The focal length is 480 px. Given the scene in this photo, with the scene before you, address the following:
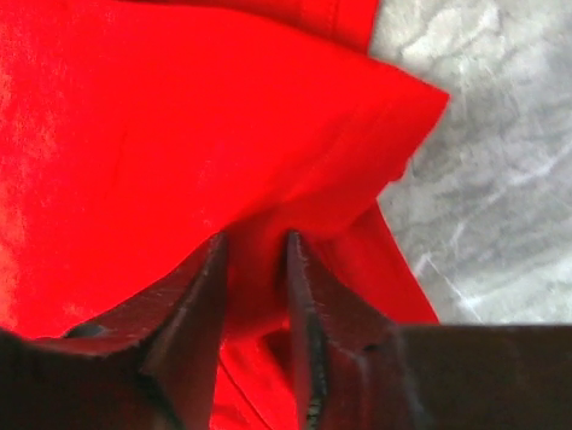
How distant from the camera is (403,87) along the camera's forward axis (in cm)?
12.6

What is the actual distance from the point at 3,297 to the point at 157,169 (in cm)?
6.4

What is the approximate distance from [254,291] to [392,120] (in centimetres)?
6.4

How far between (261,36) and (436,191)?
73 mm

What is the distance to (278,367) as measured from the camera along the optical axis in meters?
0.146

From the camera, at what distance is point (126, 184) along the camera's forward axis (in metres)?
0.133

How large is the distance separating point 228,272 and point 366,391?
101mm

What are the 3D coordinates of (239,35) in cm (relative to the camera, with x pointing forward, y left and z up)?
(12.1, 1.2, 4.7)

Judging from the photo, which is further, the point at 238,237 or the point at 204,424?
the point at 238,237

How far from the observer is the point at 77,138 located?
0.125 m

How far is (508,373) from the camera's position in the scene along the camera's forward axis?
0.033 metres

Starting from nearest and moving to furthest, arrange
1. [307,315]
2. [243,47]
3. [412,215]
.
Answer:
1. [307,315]
2. [243,47]
3. [412,215]

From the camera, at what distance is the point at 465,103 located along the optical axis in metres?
0.141

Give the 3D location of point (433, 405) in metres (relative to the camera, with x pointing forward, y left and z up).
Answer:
(0.031, -0.010, -0.012)

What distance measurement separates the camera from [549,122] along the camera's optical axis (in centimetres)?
14.0

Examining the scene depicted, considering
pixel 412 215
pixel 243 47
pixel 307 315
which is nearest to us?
pixel 307 315

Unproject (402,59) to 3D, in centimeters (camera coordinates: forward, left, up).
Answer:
(13.9, -3.5, 4.6)

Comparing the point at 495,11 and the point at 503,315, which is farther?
the point at 503,315

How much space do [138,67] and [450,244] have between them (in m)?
0.109

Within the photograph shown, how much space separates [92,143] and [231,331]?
68 mm

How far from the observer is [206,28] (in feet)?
0.392

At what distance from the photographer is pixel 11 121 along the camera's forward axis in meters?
0.124

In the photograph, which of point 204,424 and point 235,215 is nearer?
point 204,424
